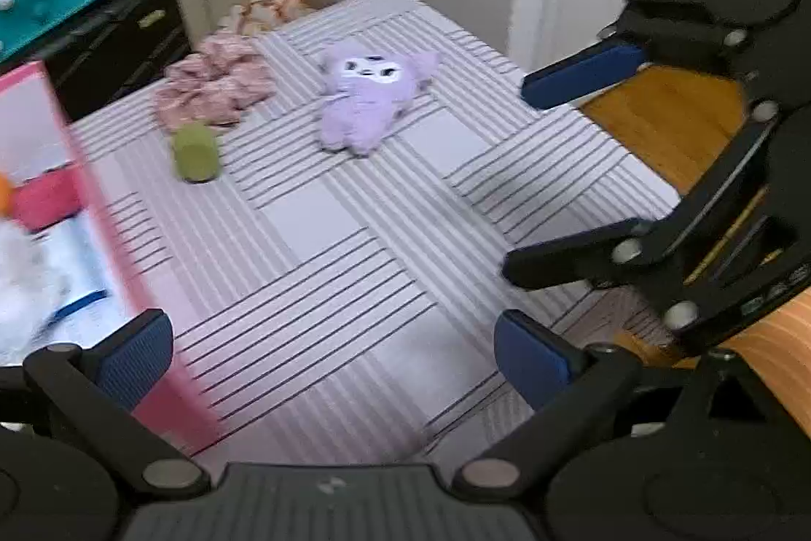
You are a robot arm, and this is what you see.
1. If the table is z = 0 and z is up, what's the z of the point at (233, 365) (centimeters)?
0.0
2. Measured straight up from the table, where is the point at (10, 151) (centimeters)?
4.9
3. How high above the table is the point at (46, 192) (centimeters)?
3.8
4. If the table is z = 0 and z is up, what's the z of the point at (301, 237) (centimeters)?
0.0
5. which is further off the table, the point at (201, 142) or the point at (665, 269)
point at (665, 269)
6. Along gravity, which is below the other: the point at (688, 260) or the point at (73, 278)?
point at (73, 278)
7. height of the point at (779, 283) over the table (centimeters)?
21.5
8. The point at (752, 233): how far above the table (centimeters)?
21.3
